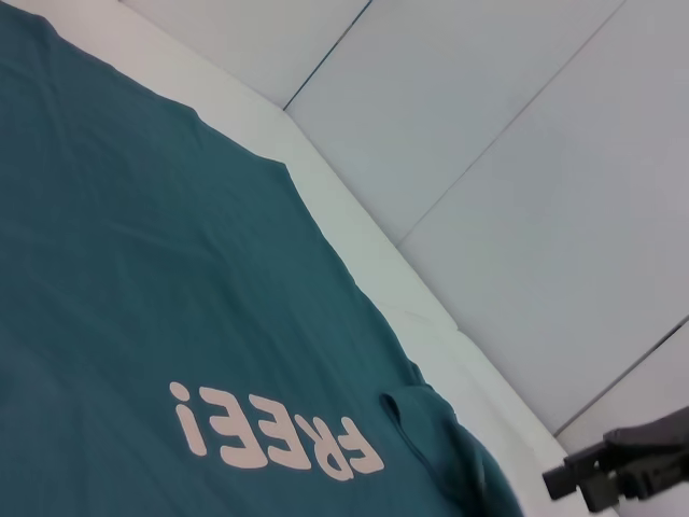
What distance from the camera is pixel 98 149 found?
519mm

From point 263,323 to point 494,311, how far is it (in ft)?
1.773

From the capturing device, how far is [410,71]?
43.42 inches

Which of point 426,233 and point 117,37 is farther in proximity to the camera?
point 426,233

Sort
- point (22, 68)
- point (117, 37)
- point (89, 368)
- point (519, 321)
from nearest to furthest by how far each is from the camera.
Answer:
point (89, 368)
point (22, 68)
point (117, 37)
point (519, 321)

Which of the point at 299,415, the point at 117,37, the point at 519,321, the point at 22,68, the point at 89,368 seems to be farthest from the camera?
the point at 519,321

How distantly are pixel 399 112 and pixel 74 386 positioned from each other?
887mm

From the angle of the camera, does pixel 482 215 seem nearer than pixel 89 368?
No

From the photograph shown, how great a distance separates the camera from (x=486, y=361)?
92.2 cm

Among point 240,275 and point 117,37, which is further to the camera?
point 117,37

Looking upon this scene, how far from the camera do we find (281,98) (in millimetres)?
1227

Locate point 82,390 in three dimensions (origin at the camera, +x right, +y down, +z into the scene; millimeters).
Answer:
(-117, 59, 304)

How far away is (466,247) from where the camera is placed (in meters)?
0.994

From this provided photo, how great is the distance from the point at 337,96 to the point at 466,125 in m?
0.271

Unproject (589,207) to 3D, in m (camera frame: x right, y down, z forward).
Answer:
(0.344, -0.076, 0.901)

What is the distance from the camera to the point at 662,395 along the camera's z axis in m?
0.814

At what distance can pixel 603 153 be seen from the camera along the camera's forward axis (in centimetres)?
90.1

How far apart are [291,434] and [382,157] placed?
30.05 inches

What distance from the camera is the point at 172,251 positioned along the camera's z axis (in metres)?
0.478

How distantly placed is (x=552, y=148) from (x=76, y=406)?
80.7cm

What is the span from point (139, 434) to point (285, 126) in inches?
35.09

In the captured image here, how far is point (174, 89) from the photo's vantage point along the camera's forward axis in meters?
0.810

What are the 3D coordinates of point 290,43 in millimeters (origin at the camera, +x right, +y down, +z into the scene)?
(-83, -387, 1163)
